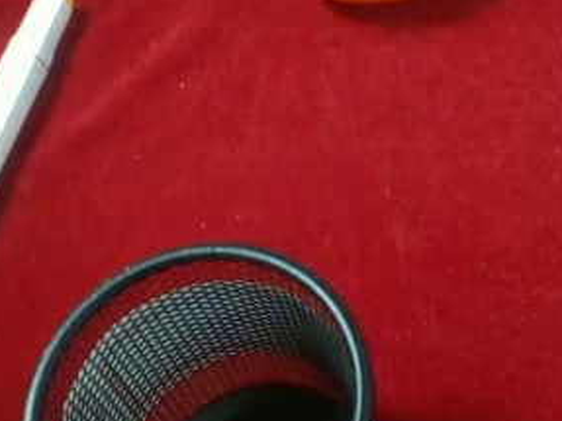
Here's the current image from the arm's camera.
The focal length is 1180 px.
Of the point at (557, 369) and the point at (165, 202), is the latter farther from the camera? Answer yes or no.
Yes.
Find the depth of the point at (396, 345). [inches] Answer in a sentence.
As far as I can tell, the point at (396, 345) is 15.8 in from the camera.
How do the point at (159, 149) and the point at (517, 380) compare, which is closer to the camera? Answer in a sentence.
Checking the point at (159, 149) against the point at (517, 380), the one with less depth is the point at (517, 380).
What's the depth to the point at (468, 130) (inches)? Answer in a sentence.
Measured from the camera, the point at (468, 130) is 17.2 in away.
Along the viewing direction, how far away is the point at (525, 298) (inches)? Answer in a sentence.
The estimated depth of the point at (525, 298) from the camera is 15.7 in.
What is the Euclidean distance between the point at (159, 149) and the point at (396, 345) (inches)? Answer in a sentence.
As the crow flies, the point at (159, 149) to the point at (396, 345) is 4.9 in.
